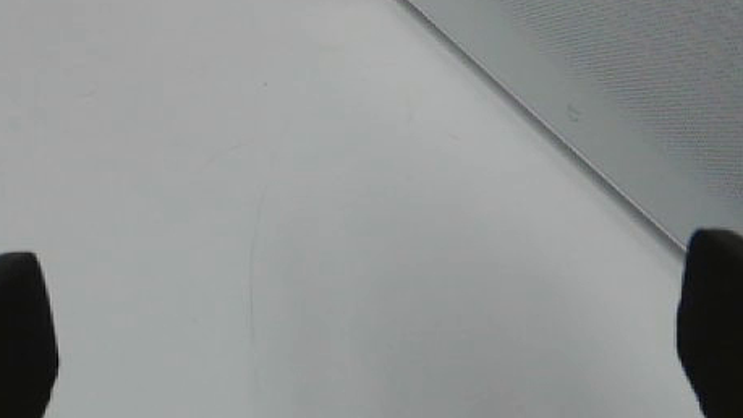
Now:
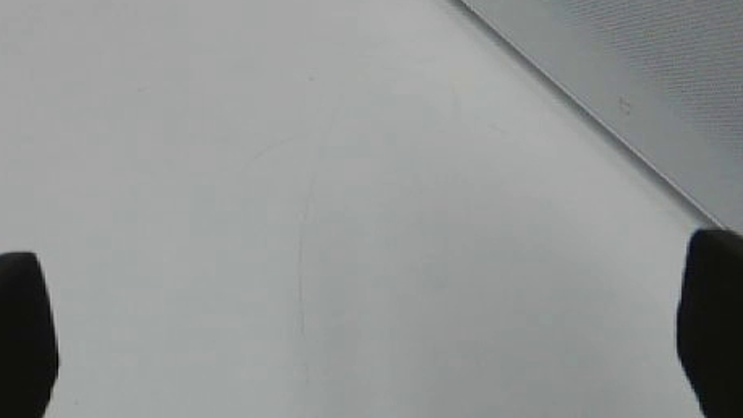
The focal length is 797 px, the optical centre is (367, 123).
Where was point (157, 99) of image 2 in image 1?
[108, 103]
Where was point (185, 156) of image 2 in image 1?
[135, 161]
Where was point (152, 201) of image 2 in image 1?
[101, 207]
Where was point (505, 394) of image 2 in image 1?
[454, 398]
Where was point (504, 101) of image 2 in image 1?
[456, 107]
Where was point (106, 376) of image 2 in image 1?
hidden
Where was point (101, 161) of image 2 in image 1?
[48, 166]
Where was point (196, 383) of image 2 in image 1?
[144, 391]
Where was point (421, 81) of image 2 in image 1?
[375, 87]
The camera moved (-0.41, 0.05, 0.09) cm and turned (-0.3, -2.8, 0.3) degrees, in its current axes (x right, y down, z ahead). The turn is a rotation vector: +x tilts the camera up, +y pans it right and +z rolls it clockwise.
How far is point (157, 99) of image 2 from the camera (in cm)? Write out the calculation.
Match in image 1: (108, 103)
Lens distortion: small
Corrected for the turn = (108, 103) rotated by (0.3, 2.8, -0.3) degrees = (150, 100)
Disparity in x = 150 - 157 = -7 px, too small to triangulate
Depth by eye ≈ 49.9 cm
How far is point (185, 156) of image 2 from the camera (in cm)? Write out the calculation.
Match in image 1: (135, 161)
Lens distortion: small
Corrected for the turn = (135, 161) rotated by (0.3, 2.8, -0.3) degrees = (177, 157)
Disparity in x = 177 - 185 = -8 px, too small to triangulate
Depth by eye ≈ 46.7 cm
